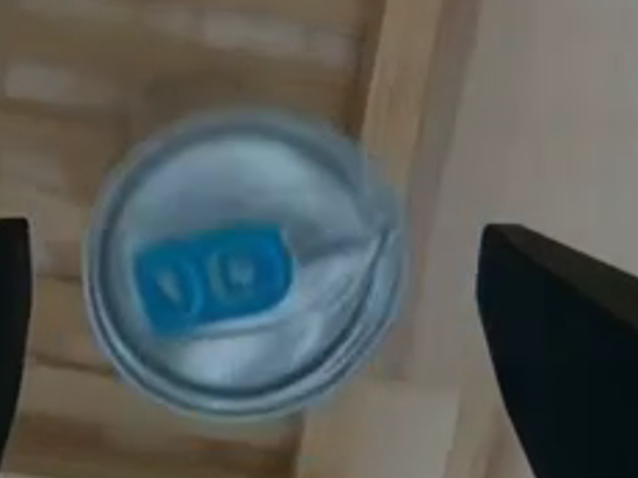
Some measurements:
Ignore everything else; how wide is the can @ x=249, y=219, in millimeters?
52 millimeters
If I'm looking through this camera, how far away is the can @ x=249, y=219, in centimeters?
14.2 centimeters
